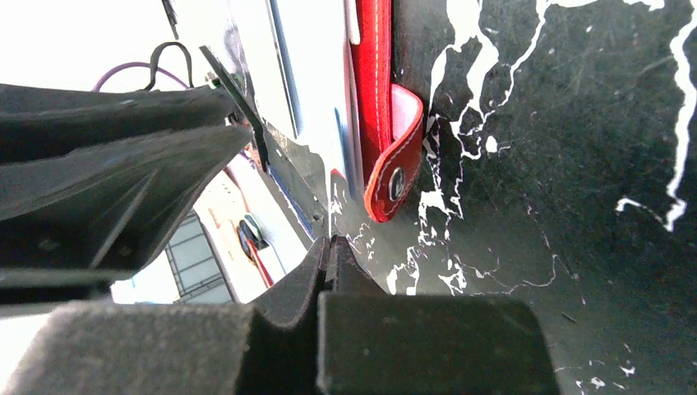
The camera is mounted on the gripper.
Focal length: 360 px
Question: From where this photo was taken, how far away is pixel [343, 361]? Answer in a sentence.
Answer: Along the camera's viewing axis, pixel [343, 361] is 0.030 meters out.

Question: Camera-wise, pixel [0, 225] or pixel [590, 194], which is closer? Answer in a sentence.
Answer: Of pixel [0, 225] and pixel [590, 194], the one in front from the camera's view is pixel [590, 194].

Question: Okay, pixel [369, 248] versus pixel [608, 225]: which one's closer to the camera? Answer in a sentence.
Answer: In the comparison between pixel [369, 248] and pixel [608, 225], the closer to the camera is pixel [608, 225].

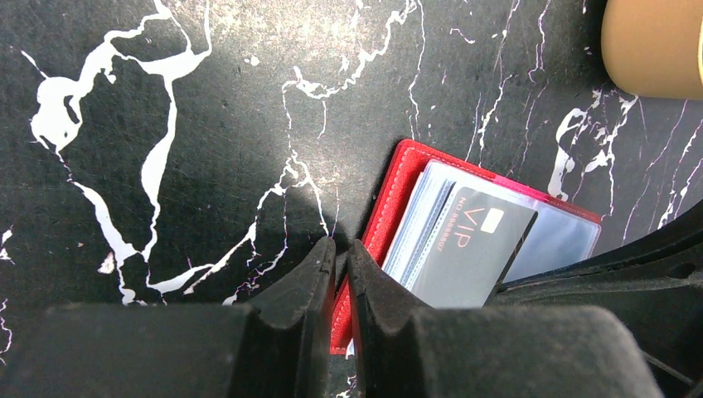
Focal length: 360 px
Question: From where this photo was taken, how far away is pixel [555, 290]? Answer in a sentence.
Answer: Along the camera's viewing axis, pixel [555, 290] is 0.164 meters out.

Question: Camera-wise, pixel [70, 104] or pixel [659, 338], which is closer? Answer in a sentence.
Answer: Of pixel [70, 104] and pixel [659, 338], the one in front from the camera's view is pixel [70, 104].

